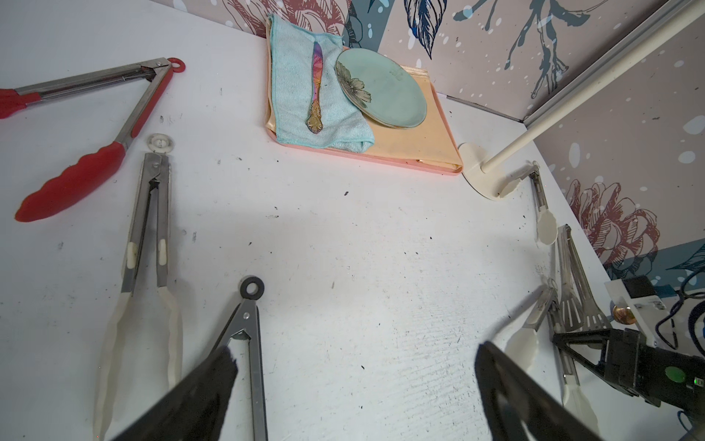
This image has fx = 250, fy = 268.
the blue cloth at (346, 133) horizontal offset from tool tip: left by 0.6 cm
wrist-cam vertical offset from the gripper axis to the blue cloth: up by 2.3 cm
